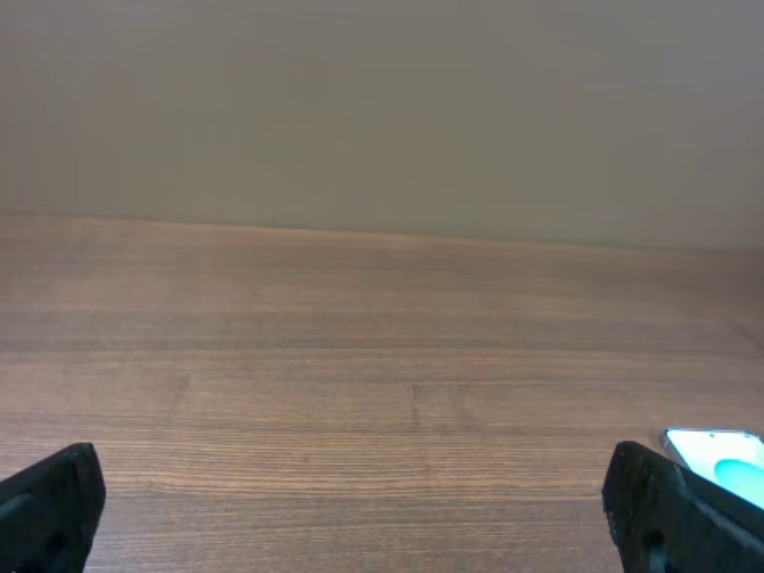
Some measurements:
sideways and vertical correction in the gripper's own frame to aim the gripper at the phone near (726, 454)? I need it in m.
The gripper should go 0.25 metres right and 0.18 metres down.
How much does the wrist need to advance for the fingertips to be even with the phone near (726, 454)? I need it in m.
0.19 metres.
